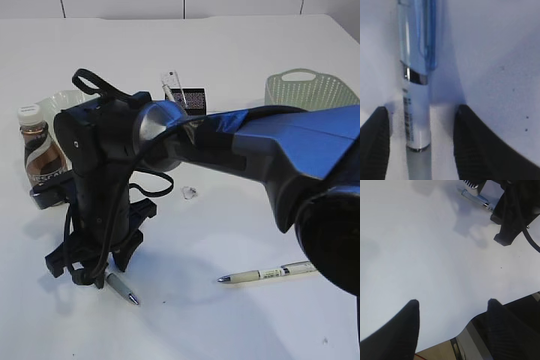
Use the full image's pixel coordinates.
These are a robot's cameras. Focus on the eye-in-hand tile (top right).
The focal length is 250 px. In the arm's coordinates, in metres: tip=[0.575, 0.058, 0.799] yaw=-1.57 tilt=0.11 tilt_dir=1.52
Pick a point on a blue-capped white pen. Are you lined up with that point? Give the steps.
Blue-capped white pen: pixel (417, 49)
Going straight down, the gripper lands at: (420, 112)
Error right in the image ≈ -0.001 m
Error up in the image ≈ 0.035 m
Image right, in the arm's axes = (cos(yaw), sin(yaw)) = (cos(-1.57), sin(-1.57)) = (0.001, -1.000)
Image up, in the arm's axes = (-sin(yaw), cos(yaw)) = (1.000, 0.001)
Move = error right · image right + error up · image up = -0.001 · (0.001, -1.000) + 0.035 · (1.000, 0.001) = (0.035, 0.001) m
Target = tip + move = (0.575, 0.058) + (0.035, 0.001) = (0.610, 0.059) m
Length of the move = √(0.035² + 0.001²) = 0.035 m
Lined up (within 0.02 m)? 0.035 ≥ 0.02, so no
